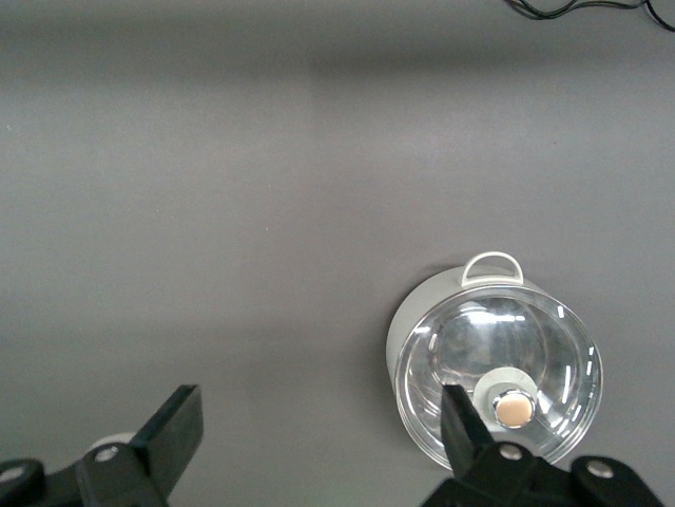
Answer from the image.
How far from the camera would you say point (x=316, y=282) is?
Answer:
about 605 mm
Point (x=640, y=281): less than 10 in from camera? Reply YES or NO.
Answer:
NO
